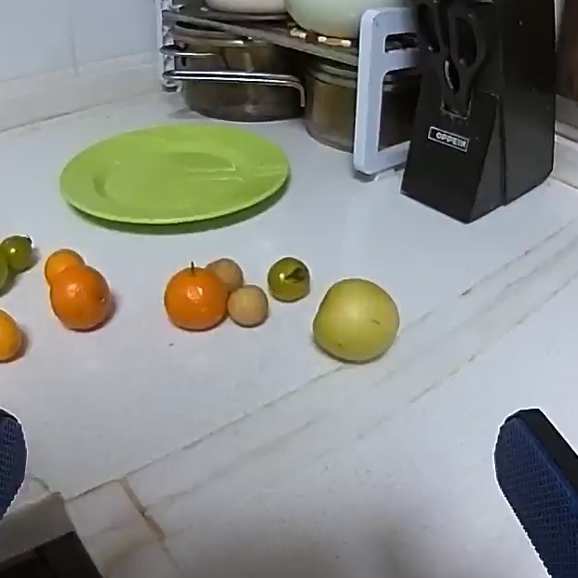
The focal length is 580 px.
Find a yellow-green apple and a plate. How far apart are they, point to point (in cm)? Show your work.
Yellow-green apple: pixel (356, 320), depth ≈ 32.6 cm
Plate: pixel (174, 176), depth ≈ 56.3 cm
Gap across the image ≈ 17.9 cm
Depth gap = 56.3 - 32.6 = 23.7 cm
Distance = √(gap across the image² + depth gap²) = √(17.9² + 23.7²) = 29.7 cm
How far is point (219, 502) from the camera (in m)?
0.259
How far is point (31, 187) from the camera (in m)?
0.559
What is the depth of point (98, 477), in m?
0.268
